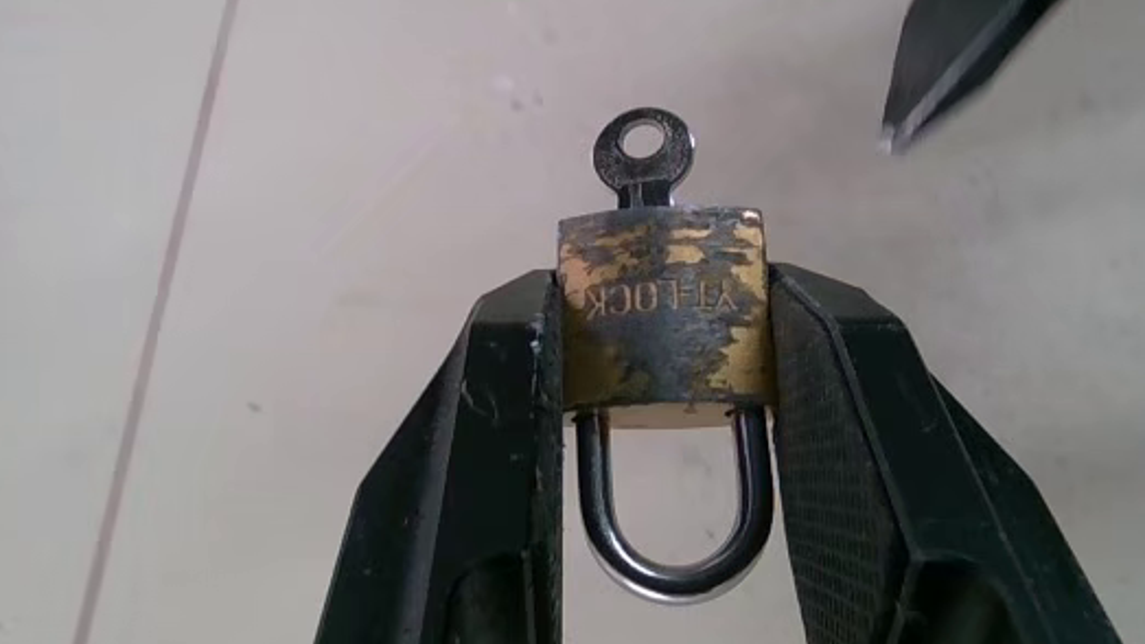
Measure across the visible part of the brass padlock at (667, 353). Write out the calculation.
True size ~ 5.8 cm
Opposite edges: (659, 109), (676, 602)
Apparent size = sqrt((676 - 659)**2 + (602 - 109)**2) = 493 px
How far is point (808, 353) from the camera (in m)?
0.080
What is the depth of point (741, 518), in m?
0.091
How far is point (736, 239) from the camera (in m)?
0.095
